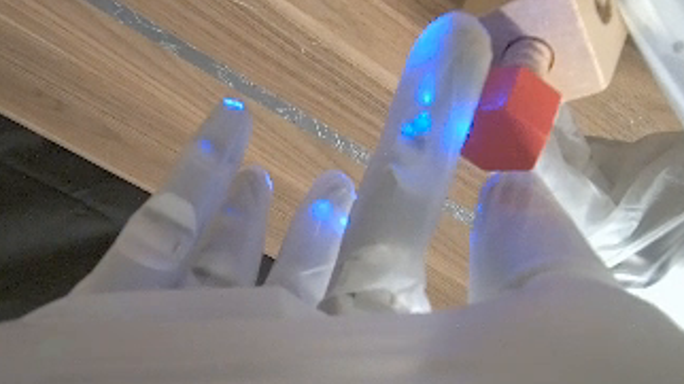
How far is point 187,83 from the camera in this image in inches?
16.09

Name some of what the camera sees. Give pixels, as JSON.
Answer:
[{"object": "screw", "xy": [517, 111]}]

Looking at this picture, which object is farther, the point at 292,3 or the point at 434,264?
the point at 434,264

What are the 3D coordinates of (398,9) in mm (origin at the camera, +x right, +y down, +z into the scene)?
(31, -98, 311)

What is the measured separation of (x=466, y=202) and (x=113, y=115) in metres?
0.349

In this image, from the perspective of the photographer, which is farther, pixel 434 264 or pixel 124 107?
pixel 434 264

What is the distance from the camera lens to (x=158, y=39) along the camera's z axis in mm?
380

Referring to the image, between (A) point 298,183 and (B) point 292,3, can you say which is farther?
(A) point 298,183

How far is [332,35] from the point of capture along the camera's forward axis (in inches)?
13.25

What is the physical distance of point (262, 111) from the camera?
1.344ft

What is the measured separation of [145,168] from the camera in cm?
53.7

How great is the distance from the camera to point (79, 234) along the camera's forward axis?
1.734ft

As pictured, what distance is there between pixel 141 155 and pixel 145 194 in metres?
0.076

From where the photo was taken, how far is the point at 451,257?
1.635 feet

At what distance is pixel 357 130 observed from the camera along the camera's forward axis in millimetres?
395

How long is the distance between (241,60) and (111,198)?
0.962ft

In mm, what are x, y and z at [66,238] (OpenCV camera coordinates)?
(-322, 49, 521)

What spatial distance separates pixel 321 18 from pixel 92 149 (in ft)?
1.140
